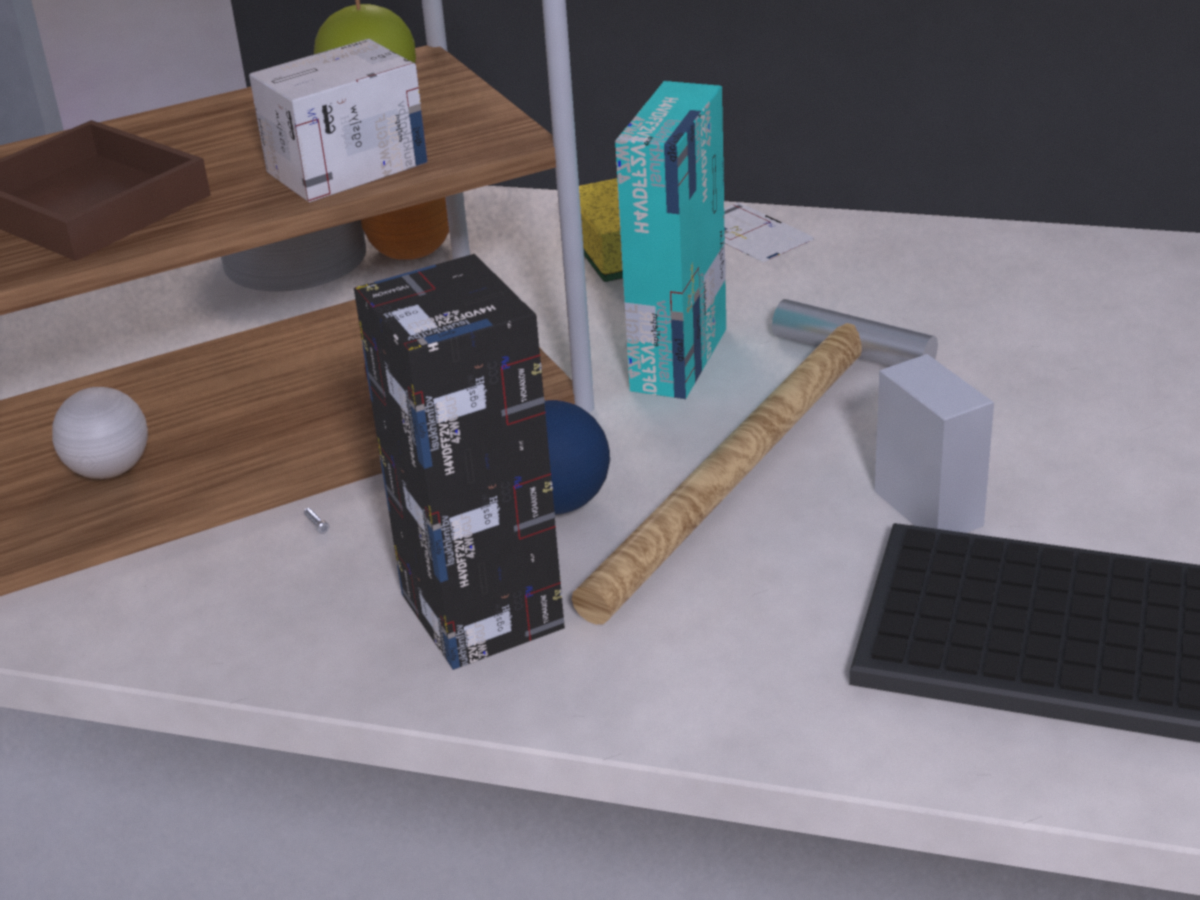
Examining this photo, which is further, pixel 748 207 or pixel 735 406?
pixel 748 207

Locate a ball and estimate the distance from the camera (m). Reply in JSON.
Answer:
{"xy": [99, 432], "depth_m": 1.039}

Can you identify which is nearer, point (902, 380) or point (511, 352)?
point (511, 352)

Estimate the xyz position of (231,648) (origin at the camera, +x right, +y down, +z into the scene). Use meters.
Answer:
(-0.203, 0.109, 0.952)

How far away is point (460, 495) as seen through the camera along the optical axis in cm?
87.0

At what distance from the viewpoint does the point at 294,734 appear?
2.995ft

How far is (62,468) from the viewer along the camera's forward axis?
42.83 inches

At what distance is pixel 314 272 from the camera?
1289mm

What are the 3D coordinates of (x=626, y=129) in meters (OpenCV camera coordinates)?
(0.016, -0.196, 1.057)

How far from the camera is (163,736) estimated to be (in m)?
1.87

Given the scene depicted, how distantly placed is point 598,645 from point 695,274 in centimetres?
28.7

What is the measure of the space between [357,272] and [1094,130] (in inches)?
25.62

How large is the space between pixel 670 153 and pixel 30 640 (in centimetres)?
46.5

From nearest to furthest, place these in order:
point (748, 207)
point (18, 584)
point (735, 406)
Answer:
point (18, 584) < point (735, 406) < point (748, 207)

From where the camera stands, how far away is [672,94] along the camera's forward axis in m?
1.10

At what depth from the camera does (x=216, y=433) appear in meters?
1.11

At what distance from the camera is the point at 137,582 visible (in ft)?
3.30

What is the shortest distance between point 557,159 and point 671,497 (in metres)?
0.21
